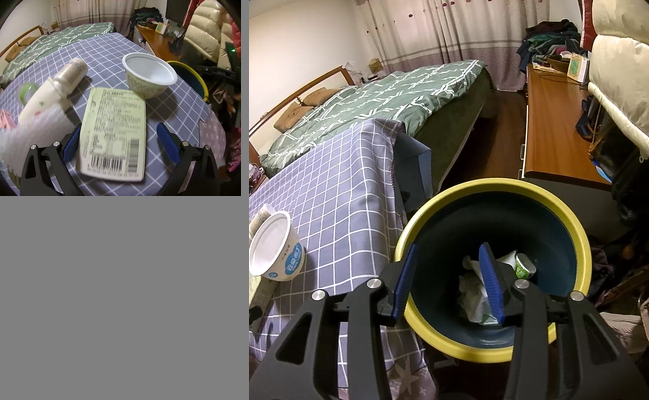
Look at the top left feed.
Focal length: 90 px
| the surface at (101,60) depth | 22 cm |
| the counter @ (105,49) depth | 25 cm |
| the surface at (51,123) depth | 8 cm |
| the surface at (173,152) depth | 6 cm |
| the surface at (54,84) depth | 10 cm |
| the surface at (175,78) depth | 12 cm |
